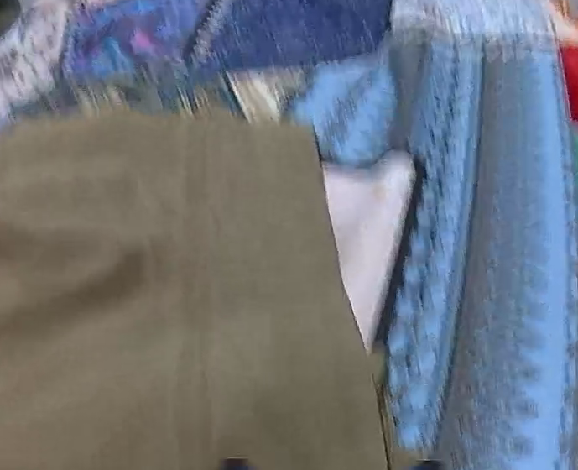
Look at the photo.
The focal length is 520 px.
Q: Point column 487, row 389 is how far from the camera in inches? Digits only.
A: 7.1
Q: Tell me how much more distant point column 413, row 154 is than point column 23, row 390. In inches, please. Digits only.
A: 4.5
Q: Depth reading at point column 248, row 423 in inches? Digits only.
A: 6.3
